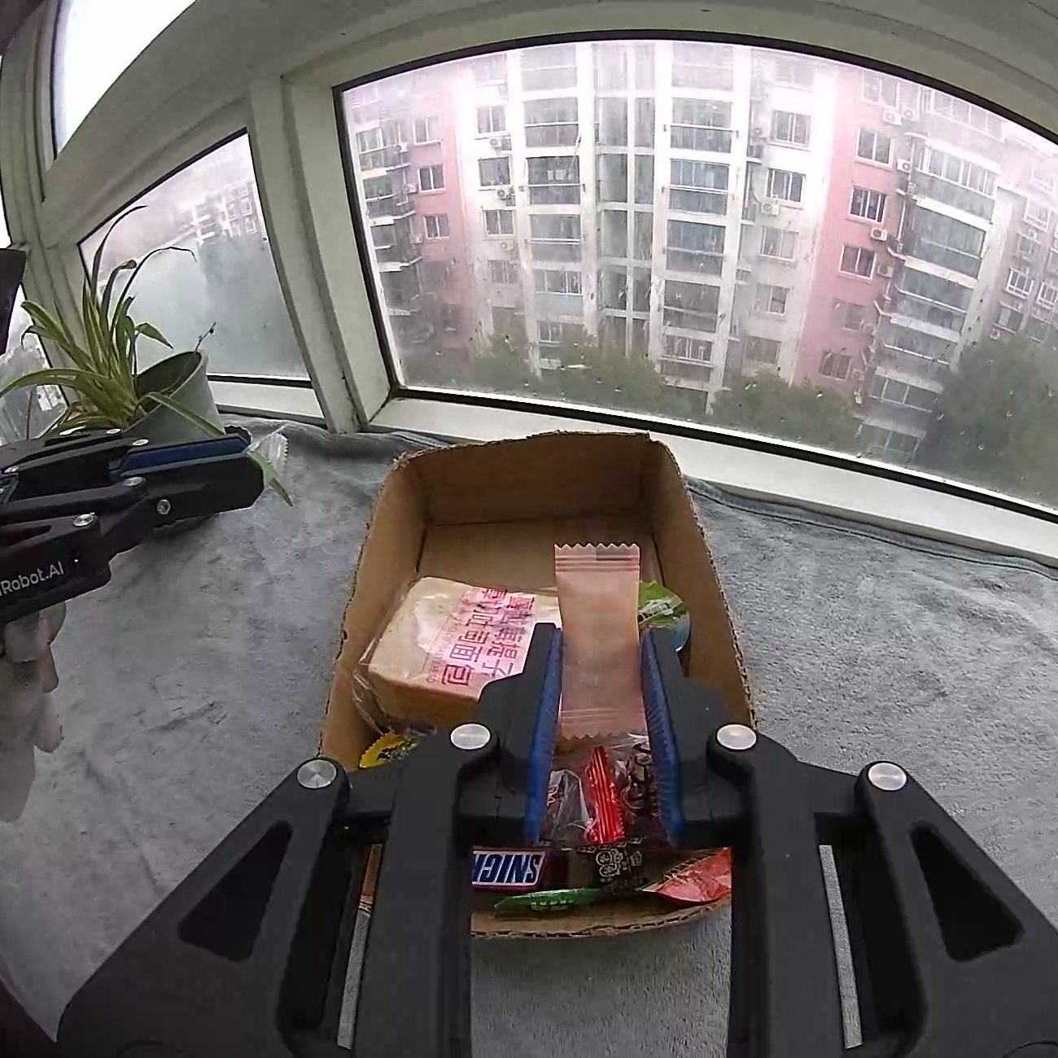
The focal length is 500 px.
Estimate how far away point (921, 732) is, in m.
0.220
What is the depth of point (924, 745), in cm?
21.3
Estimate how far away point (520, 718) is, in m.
0.084
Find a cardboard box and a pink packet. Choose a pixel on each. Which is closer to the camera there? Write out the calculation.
Cardboard box: pixel (468, 512), depth ≈ 33.0 cm
Pink packet: pixel (594, 574), depth ≈ 12.6 cm
Comparison: 12.6 < 33.0
Answer: pink packet
